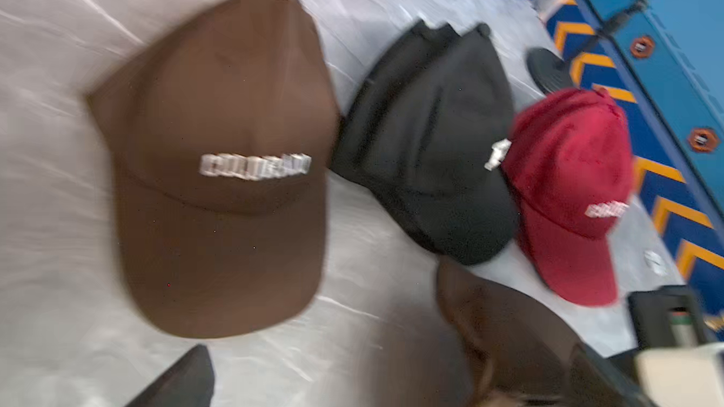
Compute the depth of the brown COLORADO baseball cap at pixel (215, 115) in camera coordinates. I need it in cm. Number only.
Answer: 24.0
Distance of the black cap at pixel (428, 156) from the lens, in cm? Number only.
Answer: 34.9
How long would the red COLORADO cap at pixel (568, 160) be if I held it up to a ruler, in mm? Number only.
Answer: 235
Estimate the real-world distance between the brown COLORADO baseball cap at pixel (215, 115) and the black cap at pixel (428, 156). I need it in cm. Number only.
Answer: 18.8
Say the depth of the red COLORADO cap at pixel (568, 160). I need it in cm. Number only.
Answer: 41.9
